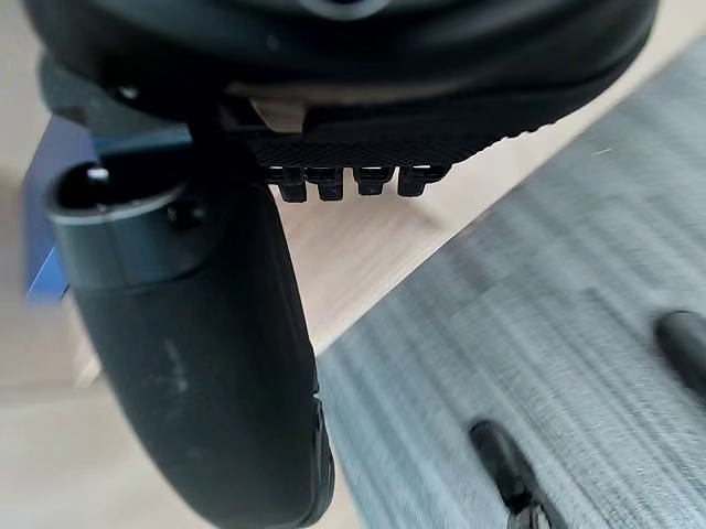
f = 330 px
Question: What is the direct line distance between the surface at column 624, row 504 and the surface at column 225, row 388?
(A) 64.1 centimeters (B) 40.7 centimeters
Answer: (A) 64.1 centimeters

Question: Compared with the surface at column 546, row 450, is the surface at column 241, row 419 closer to the camera?
(A) Yes (B) No
Answer: (A) Yes

Question: what is distance of the surface at column 226, row 397 to the camera
(A) 6.1 centimeters (B) 10.6 centimeters
Answer: (A) 6.1 centimeters

Question: What's the range from the camera to the surface at column 622, row 240?
(A) 23.0 centimeters (B) 50.4 centimeters (C) 110.2 centimeters
Answer: (B) 50.4 centimeters

Question: Let me know the depth of the surface at column 453, row 425.
(A) 139.6 centimeters (B) 59.2 centimeters (C) 38.5 centimeters (D) 90.9 centimeters
Answer: (B) 59.2 centimeters

